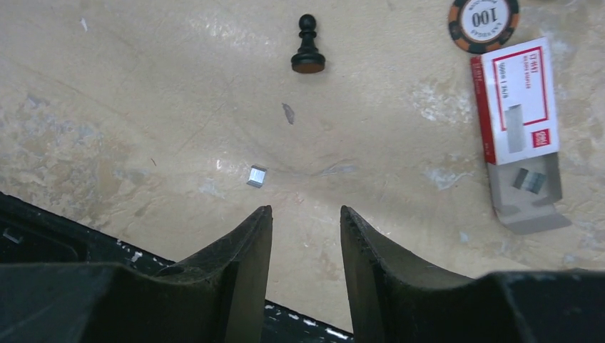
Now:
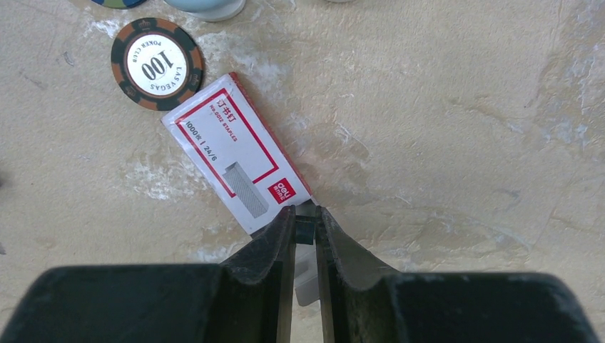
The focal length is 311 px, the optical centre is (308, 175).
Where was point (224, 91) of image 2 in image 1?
[540, 48]
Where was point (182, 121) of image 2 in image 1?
[498, 61]
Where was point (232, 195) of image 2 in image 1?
[503, 129]
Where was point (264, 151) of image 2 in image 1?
[544, 103]
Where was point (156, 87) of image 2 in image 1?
[475, 33]
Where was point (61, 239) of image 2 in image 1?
[338, 126]
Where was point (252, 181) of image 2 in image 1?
[523, 123]
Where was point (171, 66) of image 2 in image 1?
[494, 20]
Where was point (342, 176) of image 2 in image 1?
[572, 146]
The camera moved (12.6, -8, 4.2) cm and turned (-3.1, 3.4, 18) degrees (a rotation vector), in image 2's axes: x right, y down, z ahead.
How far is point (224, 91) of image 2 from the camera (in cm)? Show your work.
In image 1: (540, 48)
Lens distortion: small
Without the rotation = (540, 48) rotated by (3.1, -3.4, -18) degrees = (467, -30)
Parallax in x = 467 - 224 = 243 px
Pixels from centre = 467 - 308 = 159 px
Depth = (focal length · move right - pixels from centre · move ahead) / parallax = (311 · 12.6 - 159 · 4.2) / 243 = (3918.6 - 667.8) / 243 = 3250.8 / 243 = 13.4 cm
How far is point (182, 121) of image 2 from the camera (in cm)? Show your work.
In image 1: (498, 61)
Lens distortion: small
Without the rotation = (498, 61) rotated by (3.1, -3.4, -18) degrees = (432, -5)
Parallax in x = 432 - 182 = 250 px
Pixels from centre = 432 - 308 = 124 px
Depth = (focal length · move right - pixels from centre · move ahead) / parallax = (311 · 12.6 - 124 · 4.2) / 250 = (3918.6 - 520.8) / 250 = 3397.8 / 250 = 13.6 cm
